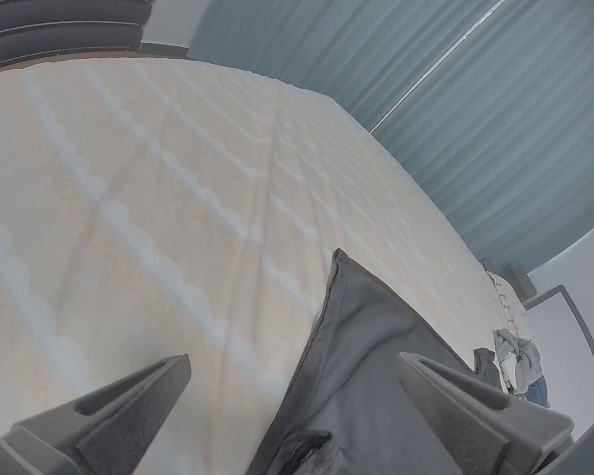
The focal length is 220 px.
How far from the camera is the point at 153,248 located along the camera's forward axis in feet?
0.441

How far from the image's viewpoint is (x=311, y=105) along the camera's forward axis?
26.97 inches

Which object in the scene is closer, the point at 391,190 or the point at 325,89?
the point at 391,190

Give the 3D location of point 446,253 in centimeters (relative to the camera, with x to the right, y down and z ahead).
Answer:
(47.5, 4.8, 63.6)

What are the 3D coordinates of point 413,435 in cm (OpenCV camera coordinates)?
(11.9, 19.7, 16.1)

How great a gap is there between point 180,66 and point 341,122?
0.626 m

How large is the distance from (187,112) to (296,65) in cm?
160.1

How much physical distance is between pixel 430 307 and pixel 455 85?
151.2 centimetres

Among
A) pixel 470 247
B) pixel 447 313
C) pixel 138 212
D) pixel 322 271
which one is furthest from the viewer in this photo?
pixel 470 247

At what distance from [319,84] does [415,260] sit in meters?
1.509

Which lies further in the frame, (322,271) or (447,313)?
(447,313)

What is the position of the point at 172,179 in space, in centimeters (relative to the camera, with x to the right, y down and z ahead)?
(-10.9, -5.2, 17.9)

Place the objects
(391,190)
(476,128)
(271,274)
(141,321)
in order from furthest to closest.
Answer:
(476,128) > (391,190) > (271,274) > (141,321)

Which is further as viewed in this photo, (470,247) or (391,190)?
(470,247)

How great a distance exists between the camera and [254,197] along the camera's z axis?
22.9 cm

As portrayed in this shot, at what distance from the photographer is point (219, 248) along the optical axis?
16.9cm

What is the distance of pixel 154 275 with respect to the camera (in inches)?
4.93

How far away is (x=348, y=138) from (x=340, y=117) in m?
0.257

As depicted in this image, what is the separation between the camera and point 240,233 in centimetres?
19.0

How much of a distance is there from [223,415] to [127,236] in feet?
0.417

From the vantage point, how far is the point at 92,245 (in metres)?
0.108

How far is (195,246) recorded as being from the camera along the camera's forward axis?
156 mm

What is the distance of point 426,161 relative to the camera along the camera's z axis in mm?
1362
